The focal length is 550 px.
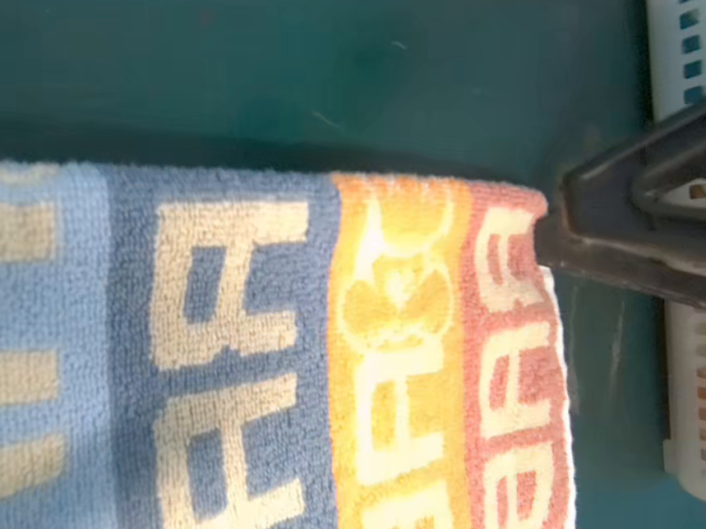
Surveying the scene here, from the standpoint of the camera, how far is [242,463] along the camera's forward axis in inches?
4.80

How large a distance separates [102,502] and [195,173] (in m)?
0.065

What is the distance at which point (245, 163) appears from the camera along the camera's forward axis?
13.4 centimetres

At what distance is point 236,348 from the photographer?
121 mm

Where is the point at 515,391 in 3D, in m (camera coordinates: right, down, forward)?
(0.051, 0.041, 0.207)

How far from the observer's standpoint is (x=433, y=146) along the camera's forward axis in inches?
7.59

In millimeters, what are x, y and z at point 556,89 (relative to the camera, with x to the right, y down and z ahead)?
(74, -64, 254)

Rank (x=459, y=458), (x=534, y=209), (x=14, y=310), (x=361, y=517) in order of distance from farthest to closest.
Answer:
(x=534, y=209) → (x=459, y=458) → (x=361, y=517) → (x=14, y=310)

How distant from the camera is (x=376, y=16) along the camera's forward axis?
171 millimetres

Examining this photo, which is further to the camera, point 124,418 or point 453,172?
point 453,172

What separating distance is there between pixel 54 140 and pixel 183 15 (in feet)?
0.139

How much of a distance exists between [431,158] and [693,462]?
9.59 inches

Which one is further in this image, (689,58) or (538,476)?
(689,58)

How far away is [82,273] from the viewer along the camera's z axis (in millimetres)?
94

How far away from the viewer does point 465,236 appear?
0.600 feet

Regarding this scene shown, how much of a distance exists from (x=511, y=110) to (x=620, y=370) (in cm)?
14.0

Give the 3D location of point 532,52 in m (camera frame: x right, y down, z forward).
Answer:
(0.062, -0.073, 0.240)

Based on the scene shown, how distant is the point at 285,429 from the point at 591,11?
0.227 meters

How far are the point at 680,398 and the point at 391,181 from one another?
253 millimetres

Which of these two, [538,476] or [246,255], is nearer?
[246,255]

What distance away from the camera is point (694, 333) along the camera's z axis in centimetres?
33.0

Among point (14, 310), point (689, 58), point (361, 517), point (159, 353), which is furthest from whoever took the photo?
point (689, 58)

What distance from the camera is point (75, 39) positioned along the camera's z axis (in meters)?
0.102
